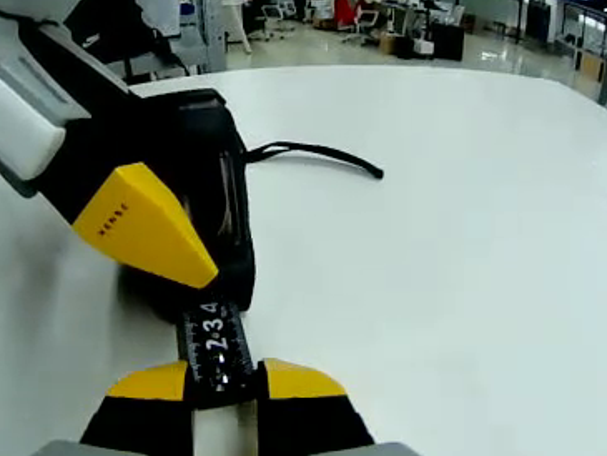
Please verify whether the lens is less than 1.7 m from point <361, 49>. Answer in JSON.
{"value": false}

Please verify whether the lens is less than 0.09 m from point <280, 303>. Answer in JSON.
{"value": false}

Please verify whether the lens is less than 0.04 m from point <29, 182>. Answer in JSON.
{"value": false}

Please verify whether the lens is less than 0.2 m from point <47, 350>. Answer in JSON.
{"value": true}

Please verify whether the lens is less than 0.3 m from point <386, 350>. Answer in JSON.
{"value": true}

